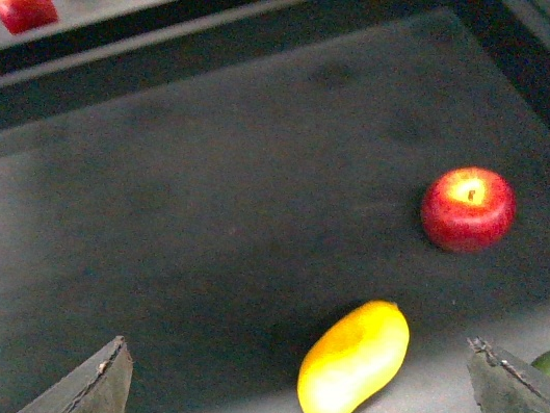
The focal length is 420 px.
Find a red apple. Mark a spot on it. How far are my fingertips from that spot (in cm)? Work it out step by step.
Where the fingertips would meet: at (289, 347), depth ~ 10.0 cm
Red apple: at (467, 207), depth ~ 37.9 cm
Ahead = object depth - fingertip depth = 37.9 - 10.0 = 27.9 cm
Right of the fingertips ~ 18.6 cm
Down from the fingertips ~ -6.6 cm
Straight-line distance = sqrt(ahead**2 + right**2 + down**2) = sqrt(27.9**2 + 18.6**2 + (-6.6)**2) = 34.2 cm
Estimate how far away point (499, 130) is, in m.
0.477
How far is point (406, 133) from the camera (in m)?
0.499
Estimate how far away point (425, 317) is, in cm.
39.2
